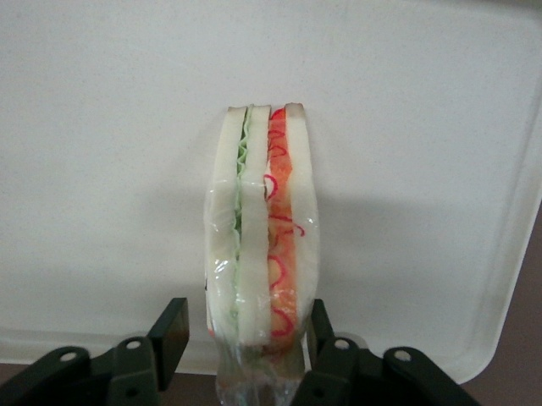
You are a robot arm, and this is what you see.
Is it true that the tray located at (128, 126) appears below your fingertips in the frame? no
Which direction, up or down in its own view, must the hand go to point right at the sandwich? up
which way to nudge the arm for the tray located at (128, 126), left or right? left
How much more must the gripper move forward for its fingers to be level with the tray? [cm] 5
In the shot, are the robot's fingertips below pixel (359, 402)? no
